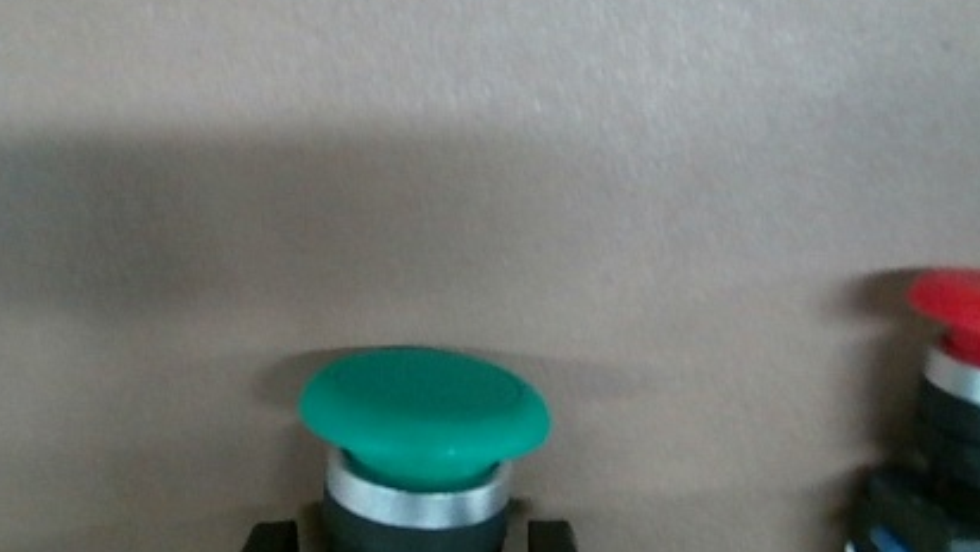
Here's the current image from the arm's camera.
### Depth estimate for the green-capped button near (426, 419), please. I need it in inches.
5 inches

